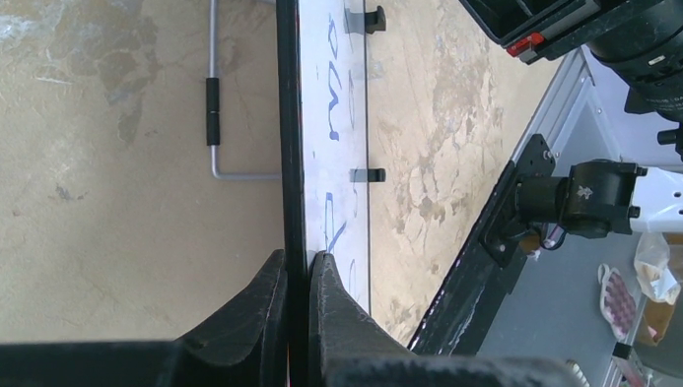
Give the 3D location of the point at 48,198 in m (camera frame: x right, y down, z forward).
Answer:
(-0.192, 0.003, 0.267)

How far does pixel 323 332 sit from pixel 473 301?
0.51m

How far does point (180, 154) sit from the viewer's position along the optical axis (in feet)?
1.04

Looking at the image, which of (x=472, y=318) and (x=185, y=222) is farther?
(x=472, y=318)

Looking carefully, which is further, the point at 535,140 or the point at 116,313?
the point at 535,140

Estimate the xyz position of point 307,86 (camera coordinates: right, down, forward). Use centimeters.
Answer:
(-1.0, -3.1, 12.3)

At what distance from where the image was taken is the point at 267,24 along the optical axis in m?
0.36

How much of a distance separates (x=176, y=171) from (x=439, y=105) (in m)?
0.31

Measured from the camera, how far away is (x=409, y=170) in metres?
0.47

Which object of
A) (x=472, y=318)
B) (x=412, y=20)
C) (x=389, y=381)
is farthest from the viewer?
(x=472, y=318)

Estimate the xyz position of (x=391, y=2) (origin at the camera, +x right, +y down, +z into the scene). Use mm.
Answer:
(53, -203, 448)

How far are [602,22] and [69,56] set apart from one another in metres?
0.32

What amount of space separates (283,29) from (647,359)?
60.44 inches

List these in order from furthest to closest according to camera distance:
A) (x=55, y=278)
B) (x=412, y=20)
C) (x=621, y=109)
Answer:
1. (x=621, y=109)
2. (x=412, y=20)
3. (x=55, y=278)

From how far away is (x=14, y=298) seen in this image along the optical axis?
25.8cm

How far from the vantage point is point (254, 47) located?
353 millimetres

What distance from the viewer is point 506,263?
58.6 centimetres

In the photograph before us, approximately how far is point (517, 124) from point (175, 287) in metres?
0.50

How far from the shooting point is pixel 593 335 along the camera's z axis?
769 millimetres

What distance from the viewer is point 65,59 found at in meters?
0.27

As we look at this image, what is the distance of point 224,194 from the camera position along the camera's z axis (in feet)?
1.12

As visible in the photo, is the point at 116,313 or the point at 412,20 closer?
the point at 116,313

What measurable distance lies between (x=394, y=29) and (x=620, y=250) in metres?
0.67
